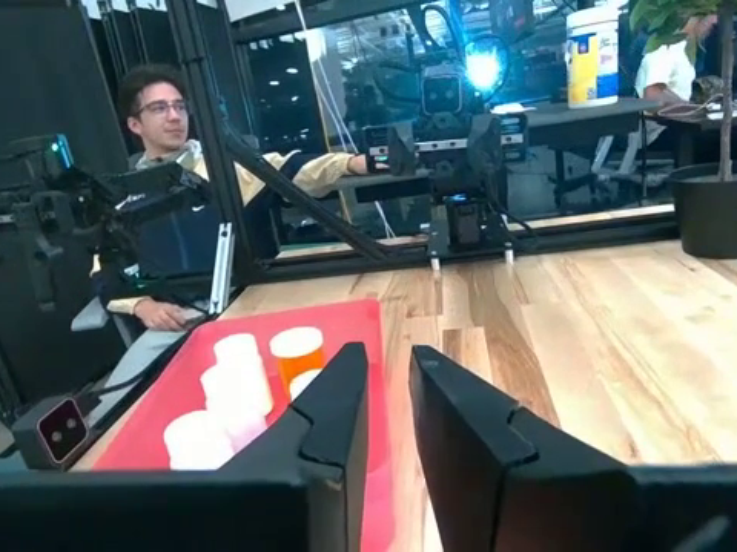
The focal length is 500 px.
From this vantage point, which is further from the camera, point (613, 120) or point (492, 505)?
point (613, 120)

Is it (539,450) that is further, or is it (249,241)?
(249,241)

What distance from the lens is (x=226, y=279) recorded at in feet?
2.438

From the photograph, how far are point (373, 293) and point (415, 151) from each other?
0.210m

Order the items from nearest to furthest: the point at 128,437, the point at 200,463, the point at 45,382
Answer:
the point at 200,463, the point at 128,437, the point at 45,382

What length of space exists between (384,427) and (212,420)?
136mm

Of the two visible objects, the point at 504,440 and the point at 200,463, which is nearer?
the point at 504,440

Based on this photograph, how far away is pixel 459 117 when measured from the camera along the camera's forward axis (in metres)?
0.569

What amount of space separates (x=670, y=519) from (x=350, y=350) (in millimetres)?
70

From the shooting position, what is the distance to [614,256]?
0.682 meters

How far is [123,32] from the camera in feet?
7.921

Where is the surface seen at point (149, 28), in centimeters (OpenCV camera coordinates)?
(-114.5, -129.7, 253.1)

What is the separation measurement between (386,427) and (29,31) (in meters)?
2.463

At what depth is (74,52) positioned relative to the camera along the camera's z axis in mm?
2172

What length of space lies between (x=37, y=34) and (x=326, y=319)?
2.334 m

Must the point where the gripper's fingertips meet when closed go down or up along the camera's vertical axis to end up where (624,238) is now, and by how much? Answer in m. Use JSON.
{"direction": "up", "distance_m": 0.073}

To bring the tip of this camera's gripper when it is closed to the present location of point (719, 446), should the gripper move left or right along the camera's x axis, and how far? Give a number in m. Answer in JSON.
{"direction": "right", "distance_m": 0.222}

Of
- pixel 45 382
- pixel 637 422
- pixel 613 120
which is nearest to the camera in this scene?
pixel 637 422

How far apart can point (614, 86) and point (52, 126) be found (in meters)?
2.180

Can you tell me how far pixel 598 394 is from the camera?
0.401m

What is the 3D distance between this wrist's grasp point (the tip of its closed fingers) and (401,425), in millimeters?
311

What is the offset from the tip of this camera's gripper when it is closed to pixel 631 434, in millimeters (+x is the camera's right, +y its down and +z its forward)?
(178, 92, 242)

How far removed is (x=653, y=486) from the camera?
36 mm

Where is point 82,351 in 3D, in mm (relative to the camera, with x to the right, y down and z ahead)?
(-1246, 330, 2093)

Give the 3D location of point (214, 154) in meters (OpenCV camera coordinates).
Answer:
(-0.232, -0.183, 0.734)

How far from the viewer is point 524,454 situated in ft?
0.200

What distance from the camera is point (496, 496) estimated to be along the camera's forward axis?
0.061 meters
